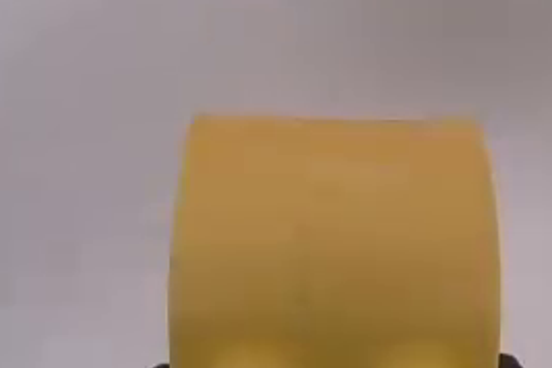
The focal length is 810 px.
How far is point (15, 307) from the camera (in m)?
0.216
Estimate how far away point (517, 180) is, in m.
0.191
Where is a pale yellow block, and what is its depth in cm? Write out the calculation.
Location: (335, 284)
Edge pixels: (172, 360), (497, 360)
Apparent size = 497 − 172 = 325 px
True size ≈ 3.2 cm
Depth = focal length × true size ÷ apparent size = 810 × 3.2 ÷ 325 = 8.0 cm
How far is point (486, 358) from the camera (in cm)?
7.9
